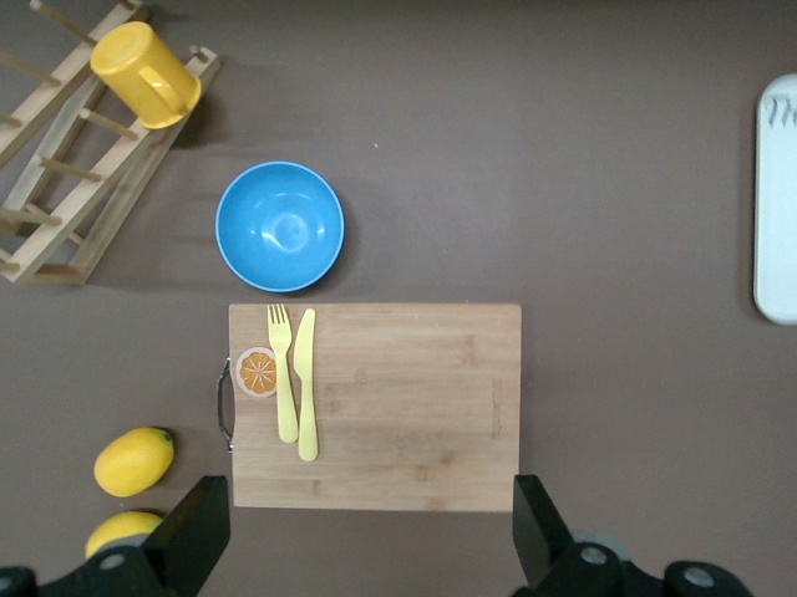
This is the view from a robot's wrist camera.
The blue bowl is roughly 5.2 inches across.
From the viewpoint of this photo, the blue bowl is 21.1 inches away.
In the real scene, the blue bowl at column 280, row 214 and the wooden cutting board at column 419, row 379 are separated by 9.5 inches, point to point.
